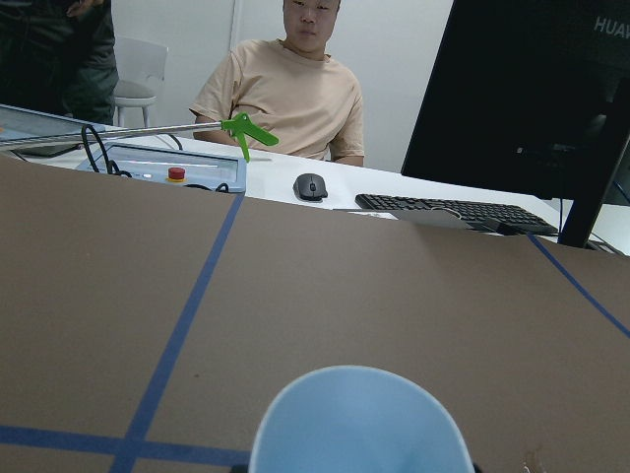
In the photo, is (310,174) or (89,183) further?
(310,174)

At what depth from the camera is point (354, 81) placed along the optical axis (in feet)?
4.935

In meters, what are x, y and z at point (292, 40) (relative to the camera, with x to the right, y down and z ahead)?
(-0.070, -0.608, 1.423)

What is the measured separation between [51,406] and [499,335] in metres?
0.316

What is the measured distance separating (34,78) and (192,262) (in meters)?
1.331

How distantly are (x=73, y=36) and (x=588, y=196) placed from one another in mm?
1438

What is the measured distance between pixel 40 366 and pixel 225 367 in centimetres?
10.6

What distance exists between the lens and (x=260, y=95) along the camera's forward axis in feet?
4.586

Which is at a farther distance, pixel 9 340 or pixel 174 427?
pixel 9 340

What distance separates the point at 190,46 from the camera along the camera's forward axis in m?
2.084

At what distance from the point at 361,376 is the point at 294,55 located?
140.5cm

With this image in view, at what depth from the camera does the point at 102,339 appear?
0.291 meters

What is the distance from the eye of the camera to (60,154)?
918 millimetres

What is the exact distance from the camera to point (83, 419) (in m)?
0.234

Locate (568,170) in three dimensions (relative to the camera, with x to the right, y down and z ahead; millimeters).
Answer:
(404, -102, 723)

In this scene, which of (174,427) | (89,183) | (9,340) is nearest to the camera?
(174,427)

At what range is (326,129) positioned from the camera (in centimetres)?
144.0

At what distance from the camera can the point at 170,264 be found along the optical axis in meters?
0.394

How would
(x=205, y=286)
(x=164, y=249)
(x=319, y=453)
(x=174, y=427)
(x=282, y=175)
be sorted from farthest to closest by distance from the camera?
1. (x=282, y=175)
2. (x=164, y=249)
3. (x=205, y=286)
4. (x=174, y=427)
5. (x=319, y=453)

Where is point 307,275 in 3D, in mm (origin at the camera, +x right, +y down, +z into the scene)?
(-7, 37, 415)

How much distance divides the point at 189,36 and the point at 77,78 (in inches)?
31.34

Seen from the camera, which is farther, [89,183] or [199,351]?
[89,183]

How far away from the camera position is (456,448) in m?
0.163
